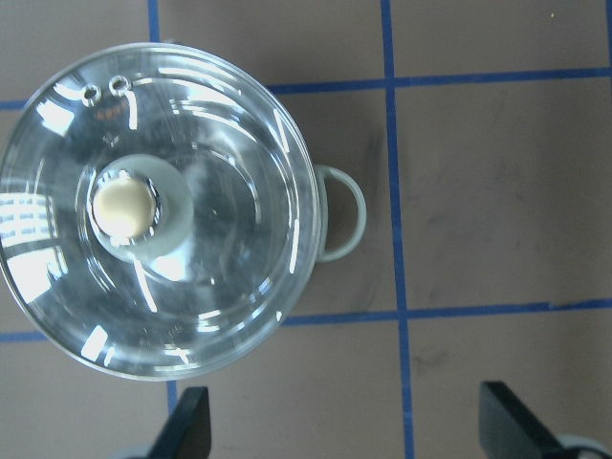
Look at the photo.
Q: How far sideways must you move the gripper to be aligned with the lid at pixel (160, 229)? No need to be exact.
A: 0.10 m left
Q: In its own camera frame, must the tool tip rise or drop to point straight at the lid at pixel (160, 229)?
A: up
Q: Would the gripper still be short of the lid at pixel (160, 229) after advancing 0.049 m in the direction it points? (yes/no)
A: yes
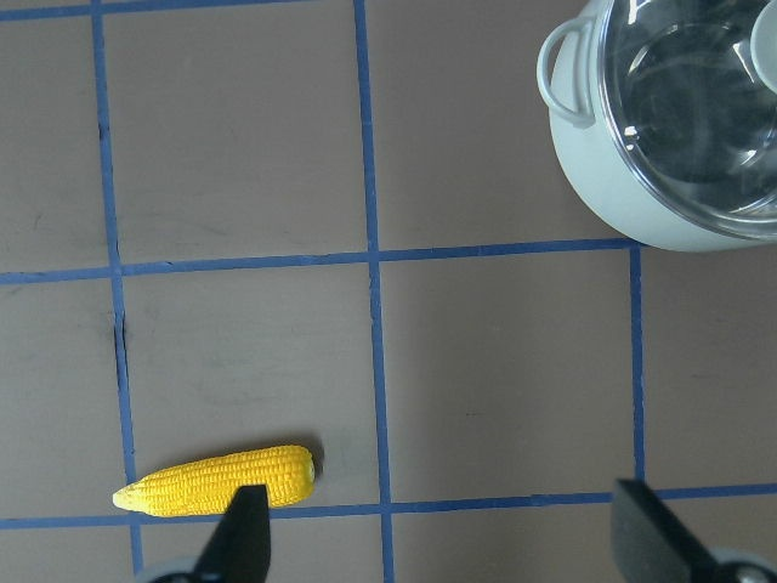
Q: How far sideways must you move the gripper to be aligned with the corn at pixel (200, 486)? No need to be exact.
A: 0.18 m left
Q: Would the gripper still be short of the corn at pixel (200, 486) after advancing 0.6 m in the direction it points? (yes/no)
A: no
